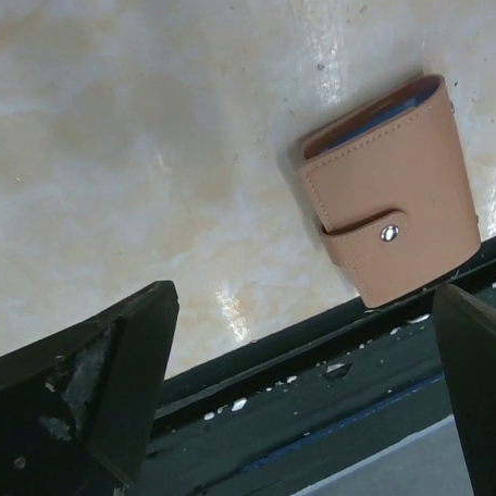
Along the line the hand is pointing, how far ahead of the fingertips does the tan card holder at pixel (384, 178) lie?
1) 3.2cm
2) 5.0cm
3) 7.8cm
3)
What lateral offset separates the tan card holder at pixel (384, 178) from the gripper's fingertips?
1) right 3.8cm
2) left 3.8cm
1)
